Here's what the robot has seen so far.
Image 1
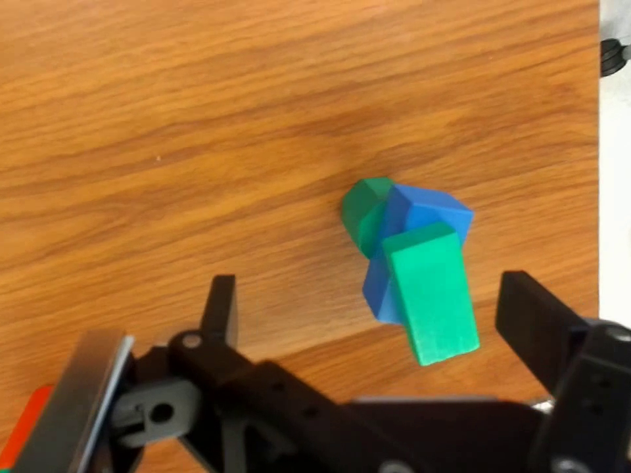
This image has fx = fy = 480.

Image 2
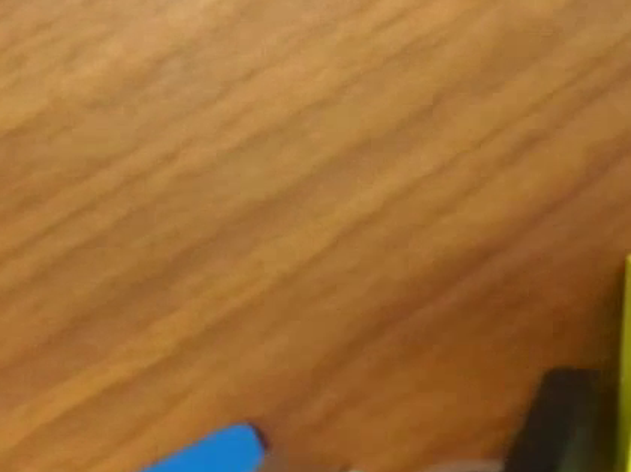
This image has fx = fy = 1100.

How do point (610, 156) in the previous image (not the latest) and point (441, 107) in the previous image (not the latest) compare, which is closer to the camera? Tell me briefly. Point (441, 107) in the previous image (not the latest) is in front.
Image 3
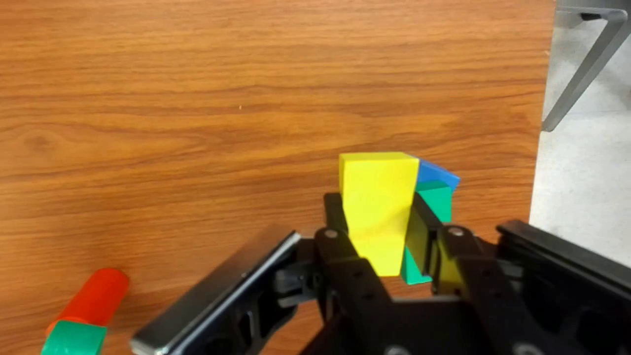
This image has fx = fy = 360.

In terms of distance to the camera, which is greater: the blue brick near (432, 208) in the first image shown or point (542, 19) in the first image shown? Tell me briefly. Point (542, 19) in the first image shown lies farther out.
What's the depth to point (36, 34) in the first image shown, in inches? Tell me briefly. Roughly 8.6 in from the viewpoint.
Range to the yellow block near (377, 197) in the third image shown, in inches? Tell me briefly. Estimated at 6.2 in.
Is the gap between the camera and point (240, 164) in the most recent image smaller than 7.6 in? no
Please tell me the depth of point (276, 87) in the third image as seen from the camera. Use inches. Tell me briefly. Approximately 10.3 in.
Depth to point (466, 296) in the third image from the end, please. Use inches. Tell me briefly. Maybe 8.3 in.
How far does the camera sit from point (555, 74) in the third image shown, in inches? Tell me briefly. I'd say 41.4 in.
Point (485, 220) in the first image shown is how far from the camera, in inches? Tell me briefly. Around 11.5 in.
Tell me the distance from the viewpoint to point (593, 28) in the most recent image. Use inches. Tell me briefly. Maybe 40.2 in.
